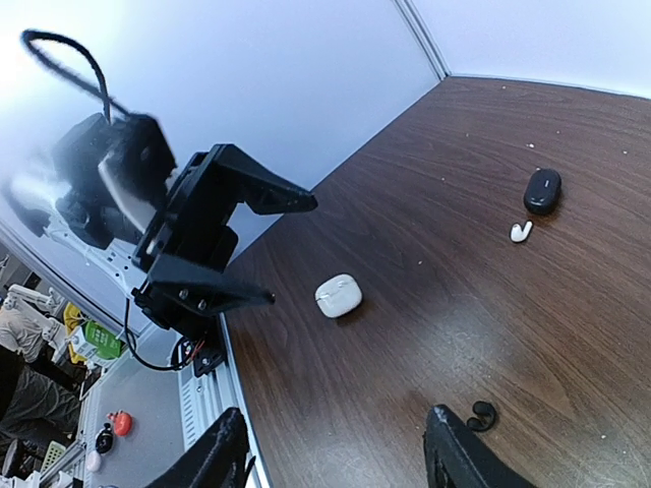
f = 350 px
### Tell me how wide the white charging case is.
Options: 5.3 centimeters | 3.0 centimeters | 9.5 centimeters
5.3 centimeters

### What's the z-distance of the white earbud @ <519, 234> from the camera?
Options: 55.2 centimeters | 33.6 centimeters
33.6 centimeters

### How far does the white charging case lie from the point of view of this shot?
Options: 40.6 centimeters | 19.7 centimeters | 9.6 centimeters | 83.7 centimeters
40.6 centimeters

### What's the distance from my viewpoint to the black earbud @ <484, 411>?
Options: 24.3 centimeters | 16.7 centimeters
24.3 centimeters

